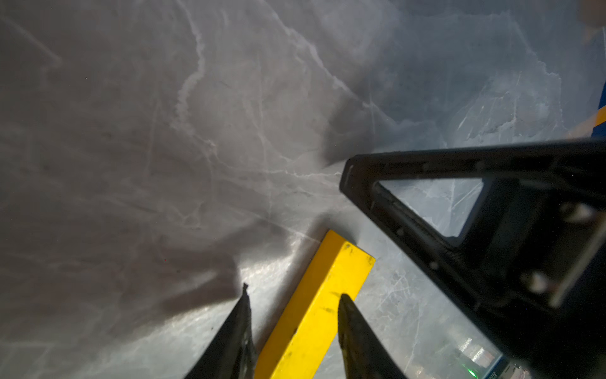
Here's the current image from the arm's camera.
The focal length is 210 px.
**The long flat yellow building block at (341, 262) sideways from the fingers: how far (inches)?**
Roughly 0.9 inches right for the long flat yellow building block at (341, 262).

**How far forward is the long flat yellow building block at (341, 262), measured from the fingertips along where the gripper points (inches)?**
Something like 0.7 inches.

